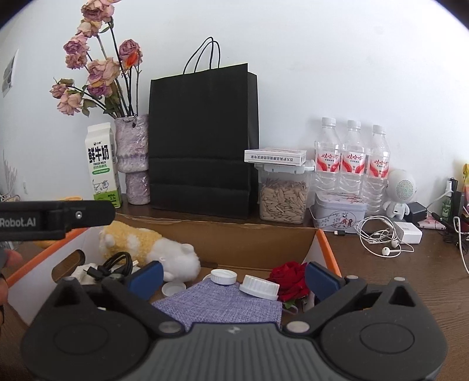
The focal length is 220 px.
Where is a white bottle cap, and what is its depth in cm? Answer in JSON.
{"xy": [254, 286], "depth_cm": 19.9}
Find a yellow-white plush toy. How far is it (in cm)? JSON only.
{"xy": [145, 245], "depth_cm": 25.0}
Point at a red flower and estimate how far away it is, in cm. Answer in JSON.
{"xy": [289, 275], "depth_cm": 22.8}
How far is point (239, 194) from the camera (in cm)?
45.2
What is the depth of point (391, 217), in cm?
43.2
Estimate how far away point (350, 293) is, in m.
0.071
